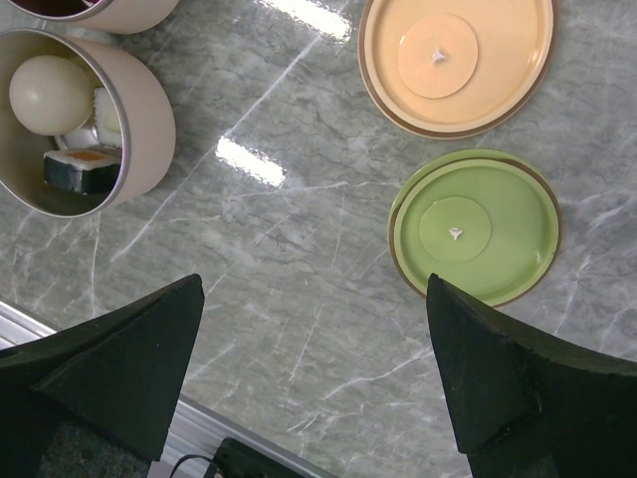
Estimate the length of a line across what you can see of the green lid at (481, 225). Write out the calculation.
Real size: about 11.0 cm
Endpoints: (391, 211), (560, 238)
Apparent size = sqrt((560 - 391)^2 + (238 - 211)^2) = 171 px
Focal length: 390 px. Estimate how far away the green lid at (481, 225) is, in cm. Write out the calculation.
Distance from the camera = focal length * real size / apparent size = 390 * 11.0 / 171 = 25.1 cm
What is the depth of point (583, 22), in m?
0.224
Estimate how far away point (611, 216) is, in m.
0.255
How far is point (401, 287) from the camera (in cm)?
30.1
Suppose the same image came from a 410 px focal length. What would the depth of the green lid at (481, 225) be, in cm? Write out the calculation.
Distance from the camera = focal length * real size / apparent size = 410 * 11.0 / 171 = 26.4 cm
